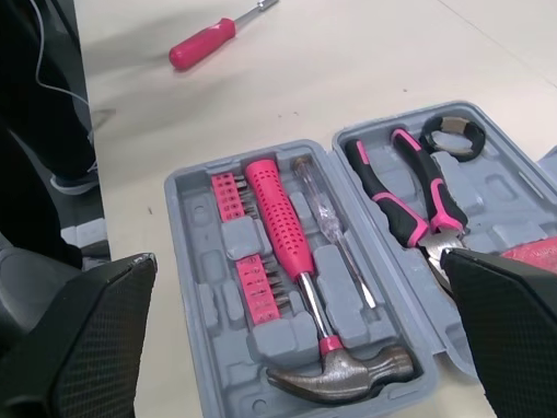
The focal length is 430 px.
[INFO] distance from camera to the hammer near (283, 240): 27.4 centimetres
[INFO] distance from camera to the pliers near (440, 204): 28.2 centimetres
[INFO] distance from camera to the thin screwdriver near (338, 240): 27.5 centimetres
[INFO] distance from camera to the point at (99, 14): 55.0 centimetres
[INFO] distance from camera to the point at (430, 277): 25.5 centimetres
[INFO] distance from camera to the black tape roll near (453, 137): 33.6 centimetres
